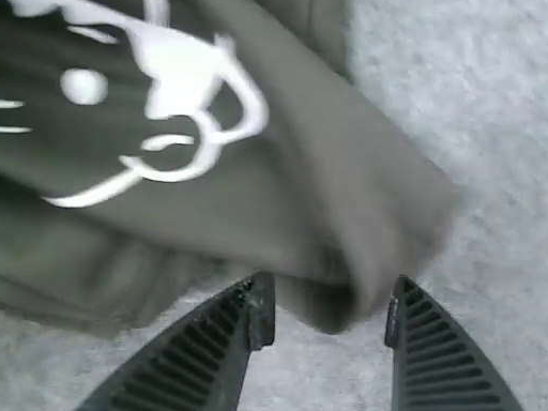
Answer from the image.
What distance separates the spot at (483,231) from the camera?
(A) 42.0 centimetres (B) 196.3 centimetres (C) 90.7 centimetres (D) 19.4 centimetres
(D)
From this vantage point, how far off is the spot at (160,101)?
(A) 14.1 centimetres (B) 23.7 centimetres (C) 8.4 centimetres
(A)
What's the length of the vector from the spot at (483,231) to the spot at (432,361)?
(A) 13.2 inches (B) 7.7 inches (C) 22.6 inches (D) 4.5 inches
(D)
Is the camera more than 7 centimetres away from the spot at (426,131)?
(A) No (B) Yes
(B)
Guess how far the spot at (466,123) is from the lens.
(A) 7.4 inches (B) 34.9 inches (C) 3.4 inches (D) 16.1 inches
(A)
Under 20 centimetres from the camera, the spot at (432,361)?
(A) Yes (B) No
(A)
